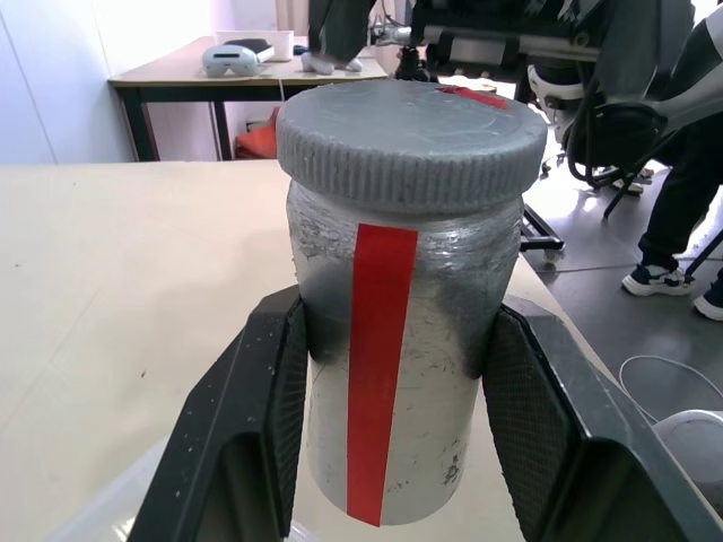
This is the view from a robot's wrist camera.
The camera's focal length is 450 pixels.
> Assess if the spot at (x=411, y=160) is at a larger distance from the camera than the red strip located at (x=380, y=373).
No.
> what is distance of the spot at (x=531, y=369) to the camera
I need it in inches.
2.8 inches.
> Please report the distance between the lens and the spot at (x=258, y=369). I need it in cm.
6.7 centimetres.
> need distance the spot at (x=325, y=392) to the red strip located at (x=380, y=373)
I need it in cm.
1.7 centimetres.
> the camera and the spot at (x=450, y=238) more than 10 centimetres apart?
No.
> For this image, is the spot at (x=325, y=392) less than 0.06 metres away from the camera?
No.
